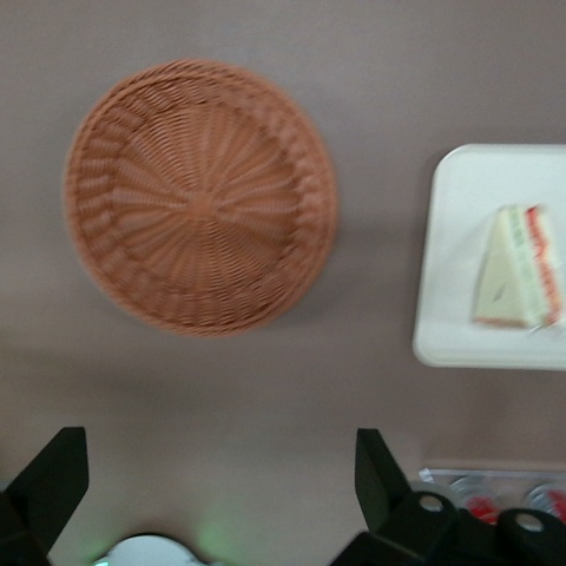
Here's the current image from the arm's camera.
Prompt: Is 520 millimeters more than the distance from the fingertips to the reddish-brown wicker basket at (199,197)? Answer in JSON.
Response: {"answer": true}

